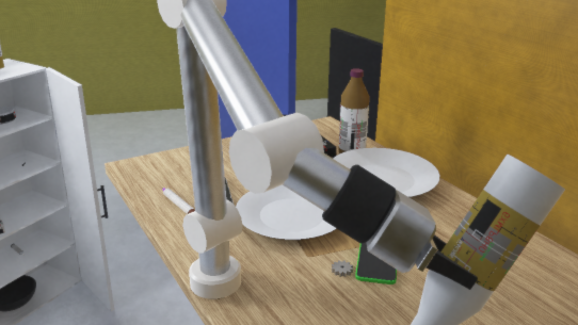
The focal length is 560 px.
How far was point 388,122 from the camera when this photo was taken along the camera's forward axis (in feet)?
5.570

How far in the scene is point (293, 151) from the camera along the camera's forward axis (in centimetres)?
51.7

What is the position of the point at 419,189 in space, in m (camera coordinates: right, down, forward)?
(0.283, 0.058, 1.200)

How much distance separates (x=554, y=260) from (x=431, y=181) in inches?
12.31

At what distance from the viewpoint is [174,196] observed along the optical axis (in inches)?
45.64

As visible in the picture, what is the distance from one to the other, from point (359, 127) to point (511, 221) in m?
0.857

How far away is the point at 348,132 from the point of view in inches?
53.09

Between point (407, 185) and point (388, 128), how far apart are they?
50.1 centimetres

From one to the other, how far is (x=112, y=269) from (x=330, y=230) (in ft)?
5.137

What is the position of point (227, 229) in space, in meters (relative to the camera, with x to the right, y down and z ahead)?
(-0.093, 0.102, 0.861)

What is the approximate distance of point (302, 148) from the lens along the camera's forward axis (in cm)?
52.4

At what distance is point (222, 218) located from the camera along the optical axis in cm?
85.7

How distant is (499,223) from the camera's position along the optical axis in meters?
0.498

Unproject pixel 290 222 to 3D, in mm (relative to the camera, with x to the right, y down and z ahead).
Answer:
(4, 116, 1093)

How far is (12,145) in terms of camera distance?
2.093 m

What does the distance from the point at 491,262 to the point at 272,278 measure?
0.498 meters

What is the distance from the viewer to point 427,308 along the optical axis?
0.532 meters

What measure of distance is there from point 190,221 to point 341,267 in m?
0.274
